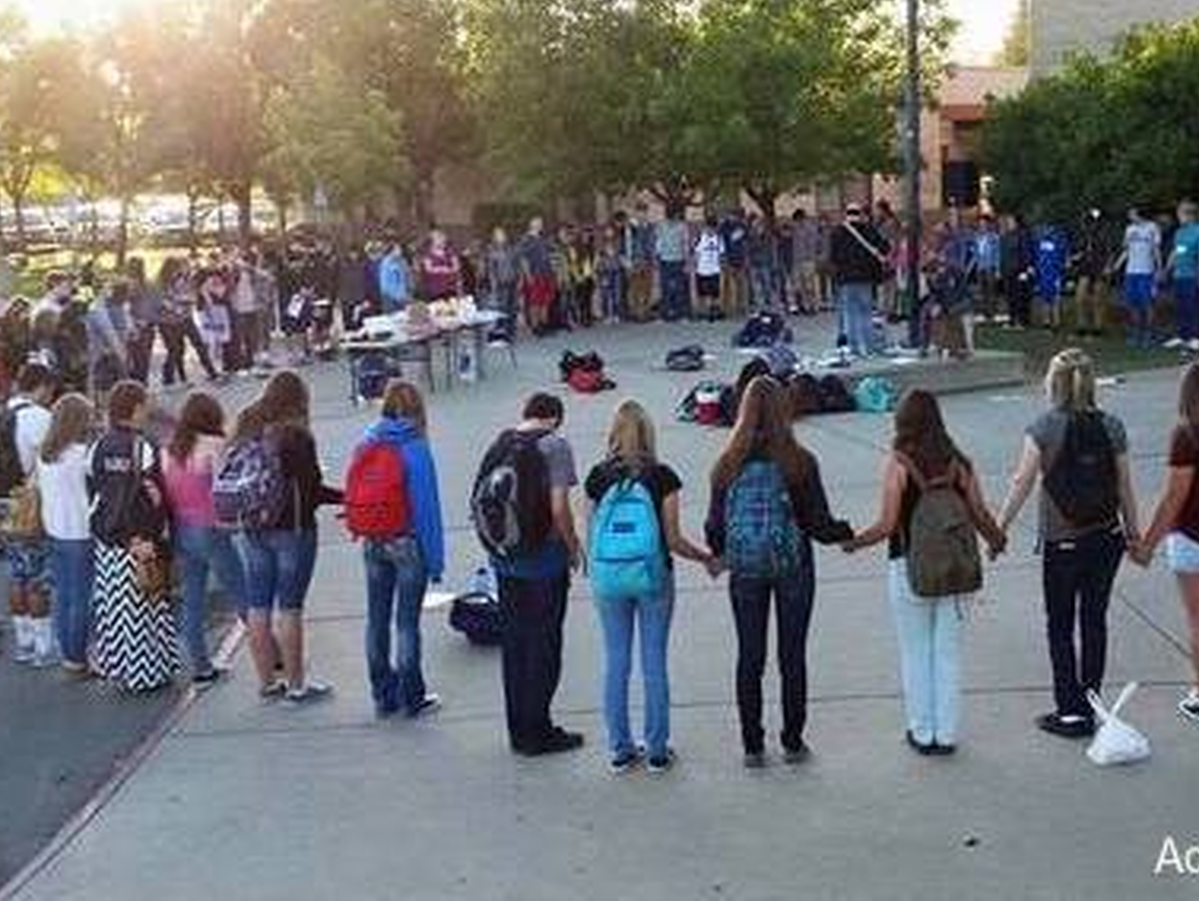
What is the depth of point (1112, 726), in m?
7.484
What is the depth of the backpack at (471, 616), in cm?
964.5
